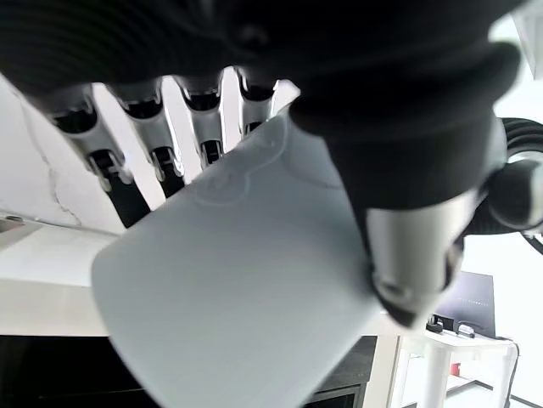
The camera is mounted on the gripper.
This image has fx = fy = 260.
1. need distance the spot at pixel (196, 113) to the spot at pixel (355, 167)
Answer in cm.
about 12.1 cm
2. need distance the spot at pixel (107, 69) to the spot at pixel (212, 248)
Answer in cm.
about 6.0 cm
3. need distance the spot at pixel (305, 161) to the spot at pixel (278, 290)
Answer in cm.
about 5.0 cm
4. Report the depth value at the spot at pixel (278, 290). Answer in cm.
about 9.4 cm
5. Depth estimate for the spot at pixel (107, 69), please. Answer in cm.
about 6.1 cm
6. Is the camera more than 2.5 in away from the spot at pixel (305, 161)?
yes
